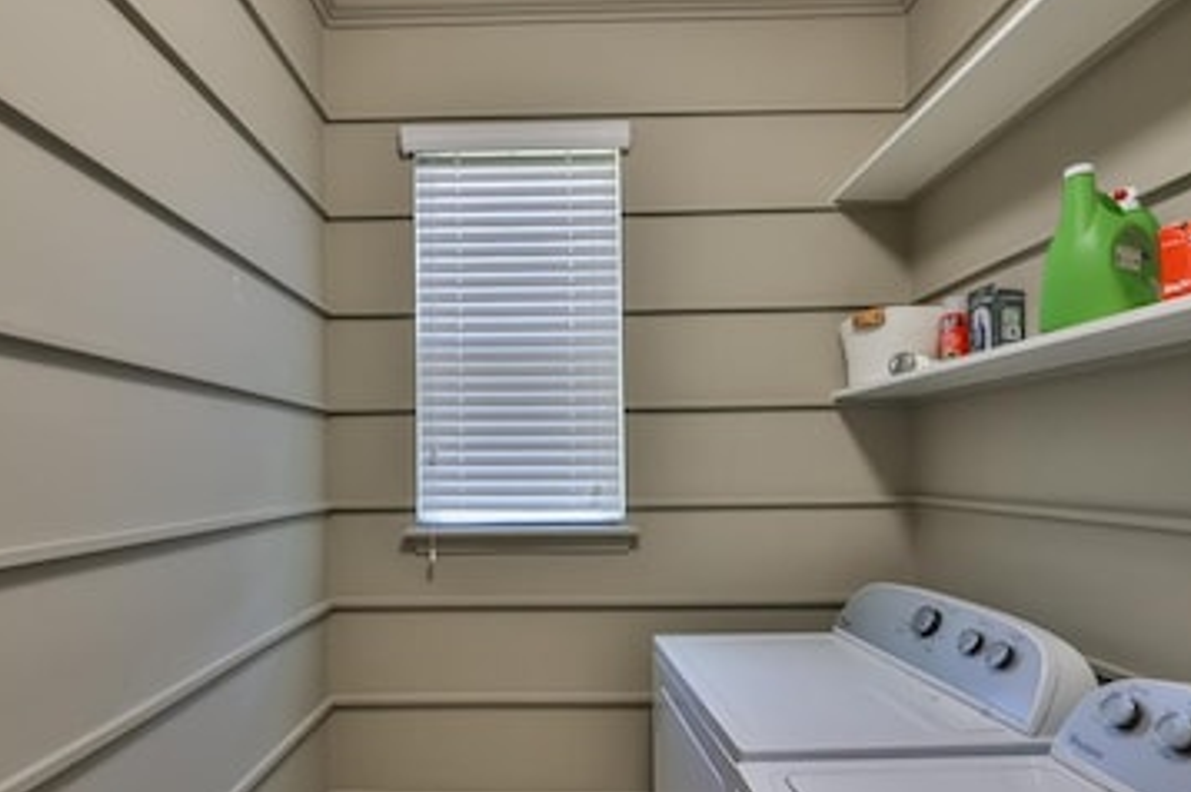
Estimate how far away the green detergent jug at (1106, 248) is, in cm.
117.3
